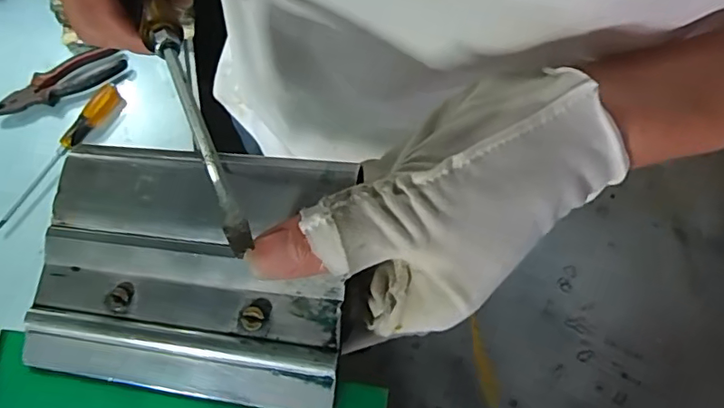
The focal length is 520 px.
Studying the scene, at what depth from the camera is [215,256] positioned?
0.19m

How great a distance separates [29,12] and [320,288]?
84.8 cm

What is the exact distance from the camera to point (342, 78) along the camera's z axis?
11.65 inches

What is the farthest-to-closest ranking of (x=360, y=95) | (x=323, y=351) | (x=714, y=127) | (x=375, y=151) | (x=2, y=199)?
(x=2, y=199) > (x=375, y=151) > (x=360, y=95) > (x=714, y=127) > (x=323, y=351)

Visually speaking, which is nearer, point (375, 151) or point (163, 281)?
point (163, 281)

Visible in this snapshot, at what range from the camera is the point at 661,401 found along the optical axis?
5.071 ft

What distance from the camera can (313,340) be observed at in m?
0.18

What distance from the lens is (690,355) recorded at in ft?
5.10

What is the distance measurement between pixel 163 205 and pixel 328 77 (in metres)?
0.14

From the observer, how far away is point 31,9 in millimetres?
772

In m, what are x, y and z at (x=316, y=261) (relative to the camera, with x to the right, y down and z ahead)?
(-0.015, 0.019, 0.172)

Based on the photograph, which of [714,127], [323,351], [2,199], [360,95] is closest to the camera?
[323,351]

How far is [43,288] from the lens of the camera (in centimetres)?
19.6

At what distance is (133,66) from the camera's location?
72.2 cm

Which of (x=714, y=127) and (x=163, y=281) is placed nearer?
(x=163, y=281)

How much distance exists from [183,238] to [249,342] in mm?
46

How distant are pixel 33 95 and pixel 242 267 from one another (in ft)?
2.21

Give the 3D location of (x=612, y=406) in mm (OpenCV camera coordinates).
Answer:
(673, 550, 1552)

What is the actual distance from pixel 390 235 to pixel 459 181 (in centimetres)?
2.9

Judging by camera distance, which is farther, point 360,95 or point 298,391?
point 360,95

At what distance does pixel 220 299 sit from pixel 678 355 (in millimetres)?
1683

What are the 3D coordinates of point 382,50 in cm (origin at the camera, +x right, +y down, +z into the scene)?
(1.0, -7.7, 26.1)

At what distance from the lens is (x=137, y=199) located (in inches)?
7.76
